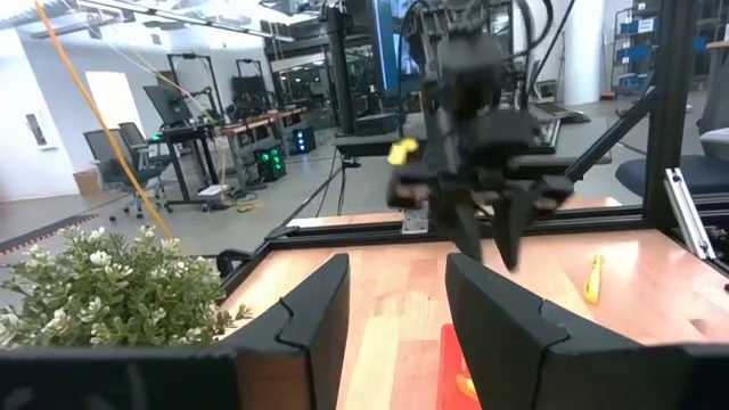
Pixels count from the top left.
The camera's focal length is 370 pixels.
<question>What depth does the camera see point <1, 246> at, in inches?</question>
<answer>142.6in</answer>
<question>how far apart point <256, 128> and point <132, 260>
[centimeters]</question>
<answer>514.1cm</answer>
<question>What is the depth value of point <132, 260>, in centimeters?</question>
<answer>29.1cm</answer>
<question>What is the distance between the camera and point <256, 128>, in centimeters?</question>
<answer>511.5cm</answer>
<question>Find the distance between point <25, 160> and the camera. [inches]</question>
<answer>198.2in</answer>
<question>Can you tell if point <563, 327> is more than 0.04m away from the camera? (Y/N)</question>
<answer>Y</answer>
